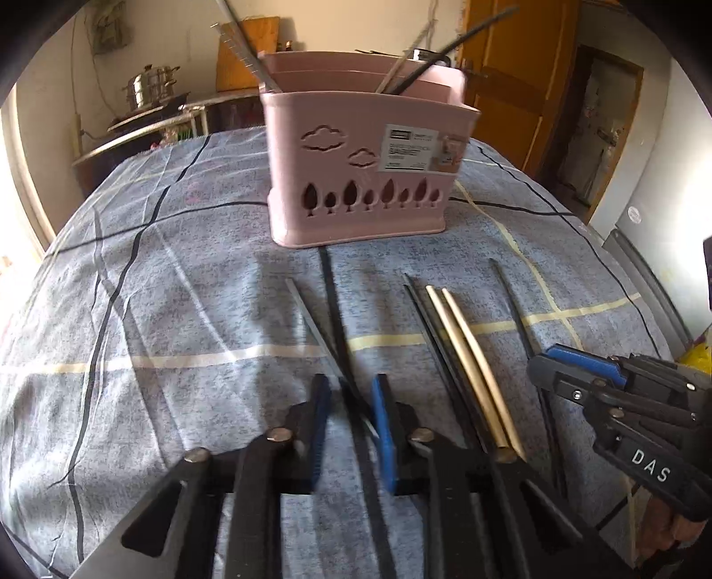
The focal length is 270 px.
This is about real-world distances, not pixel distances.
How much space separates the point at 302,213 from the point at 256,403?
4.97 inches

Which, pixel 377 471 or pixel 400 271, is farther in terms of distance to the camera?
pixel 400 271

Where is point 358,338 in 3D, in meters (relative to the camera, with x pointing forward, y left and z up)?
(0.146, -0.003, -0.014)

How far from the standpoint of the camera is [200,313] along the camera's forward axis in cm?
14.6

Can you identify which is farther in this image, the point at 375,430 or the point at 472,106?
the point at 472,106

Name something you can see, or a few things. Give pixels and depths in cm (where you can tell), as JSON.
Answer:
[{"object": "pink utensil basket", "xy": [365, 164], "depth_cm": 16.1}, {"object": "wooden door", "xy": [511, 75]}, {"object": "steel pot", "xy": [151, 87]}, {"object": "thin grey chopstick", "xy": [313, 326], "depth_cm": 14.9}]

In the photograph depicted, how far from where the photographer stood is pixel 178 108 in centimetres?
71.6

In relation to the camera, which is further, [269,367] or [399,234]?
[399,234]

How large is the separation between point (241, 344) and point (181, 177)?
27.4 centimetres

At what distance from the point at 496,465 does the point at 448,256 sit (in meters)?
0.16

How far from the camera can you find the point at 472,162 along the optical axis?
1.169ft

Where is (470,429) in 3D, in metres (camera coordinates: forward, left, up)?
(0.118, -0.058, -0.058)

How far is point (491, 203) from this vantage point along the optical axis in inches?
10.50

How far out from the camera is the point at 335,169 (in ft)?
0.52

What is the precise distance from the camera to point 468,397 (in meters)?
0.13

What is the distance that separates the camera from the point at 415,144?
0.15 m

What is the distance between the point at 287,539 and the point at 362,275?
0.499 ft

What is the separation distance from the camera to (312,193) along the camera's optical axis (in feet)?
0.55
